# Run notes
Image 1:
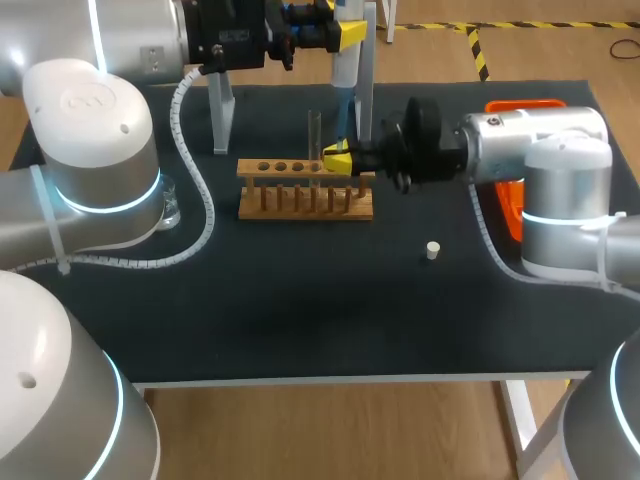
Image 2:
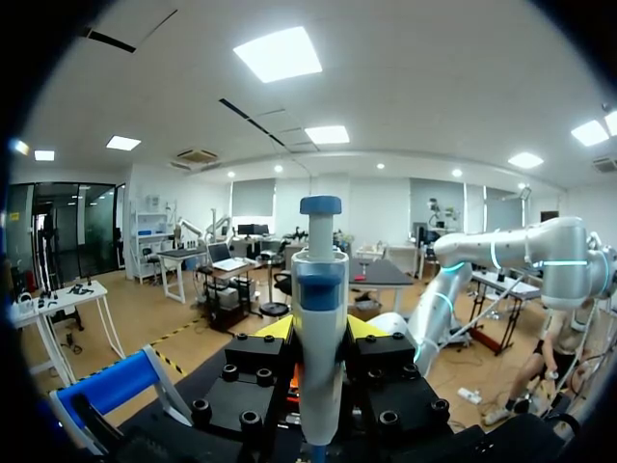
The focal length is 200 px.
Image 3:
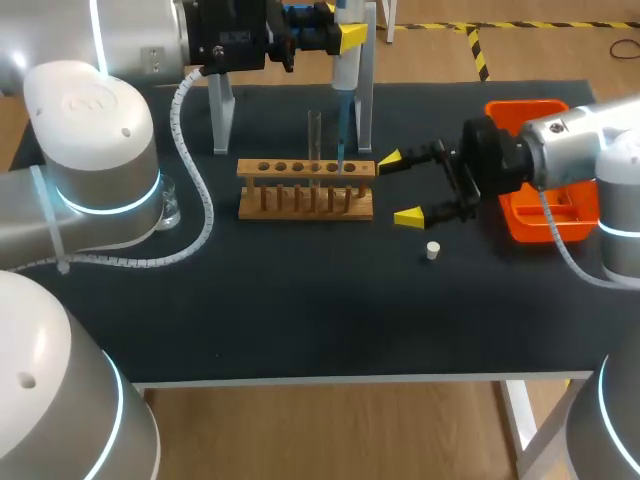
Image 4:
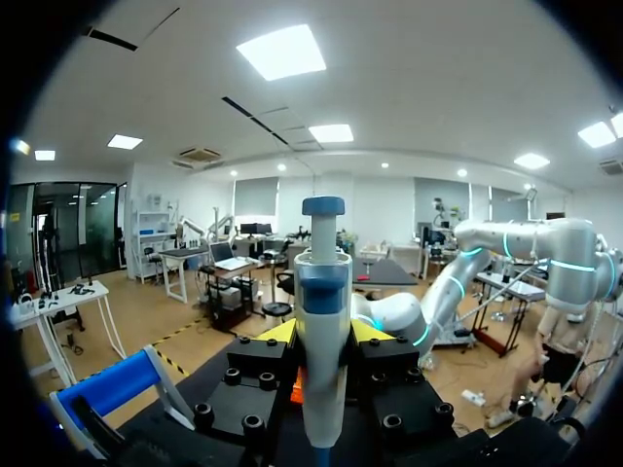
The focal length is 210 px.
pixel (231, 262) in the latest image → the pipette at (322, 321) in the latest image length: 2.38m
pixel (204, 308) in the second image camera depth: 2.53m
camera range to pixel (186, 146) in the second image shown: 2.83m
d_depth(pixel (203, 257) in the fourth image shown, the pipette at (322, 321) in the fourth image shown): 4.63m
